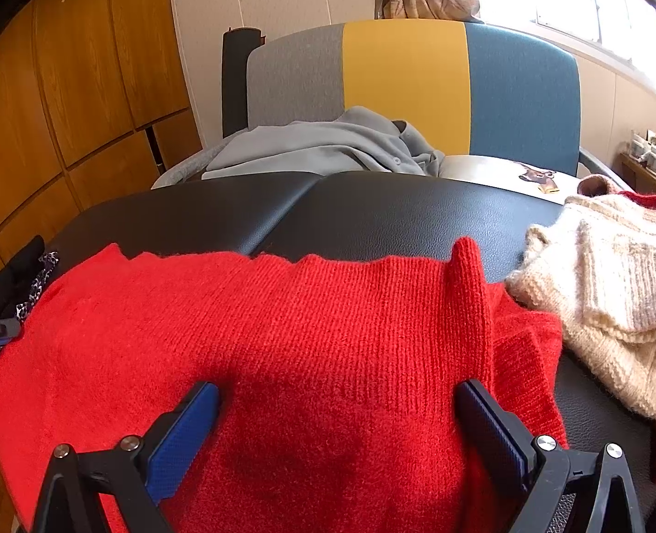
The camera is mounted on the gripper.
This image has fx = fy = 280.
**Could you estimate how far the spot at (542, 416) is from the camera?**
approx. 8.0 cm

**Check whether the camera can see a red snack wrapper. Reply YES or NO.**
NO

